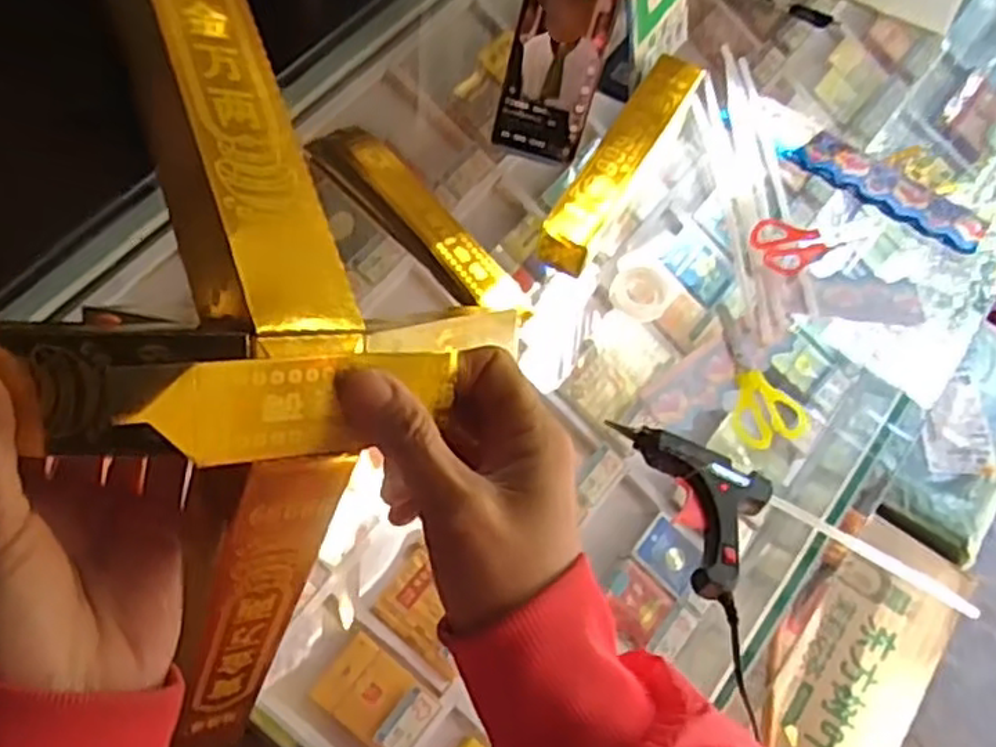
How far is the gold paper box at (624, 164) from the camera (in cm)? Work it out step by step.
Edges: (685, 61), (548, 267)
True size ≈ 20.9 cm
Size in the image = √((685 - 548)² + (267 - 61)²) = 247 px
Focal length ≈ 840 px
Distance = focal length · true size / size in the image = 840 · 20.9 / 247 = 71.1 cm
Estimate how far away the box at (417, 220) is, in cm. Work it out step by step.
Edges: (335, 131), (523, 312)
True size ≈ 21.5 cm
Size in the image = √((523 - 335)² + (312 - 131)²) = 261 px
Distance = focal length · true size / size in the image = 840 · 21.5 / 261 = 69.2 cm
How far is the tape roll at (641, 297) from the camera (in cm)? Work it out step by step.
Edges: (608, 294), (673, 294)
True size ≈ 5.3 cm
Size in the image = 673 - 608 = 65 px
Distance = focal length · true size / size in the image = 840 · 5.3 / 65 = 68.5 cm
